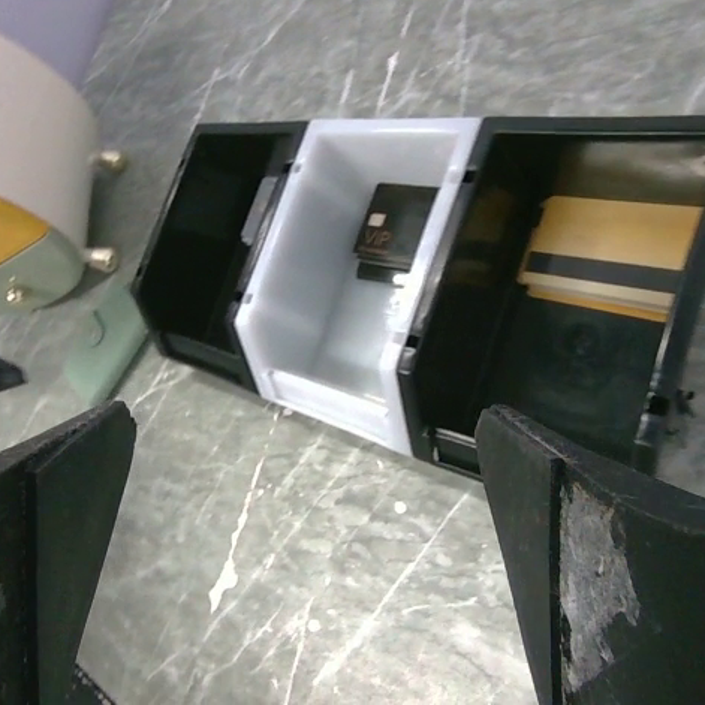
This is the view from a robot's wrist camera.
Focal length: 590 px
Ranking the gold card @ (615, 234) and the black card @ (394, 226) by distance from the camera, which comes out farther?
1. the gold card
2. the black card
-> 2
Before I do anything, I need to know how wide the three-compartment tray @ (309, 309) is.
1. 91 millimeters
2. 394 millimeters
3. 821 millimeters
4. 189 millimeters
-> 4
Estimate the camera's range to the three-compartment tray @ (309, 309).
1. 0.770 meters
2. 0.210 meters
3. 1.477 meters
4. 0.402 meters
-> 4
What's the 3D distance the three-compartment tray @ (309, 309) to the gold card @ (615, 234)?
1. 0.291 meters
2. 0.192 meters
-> 2
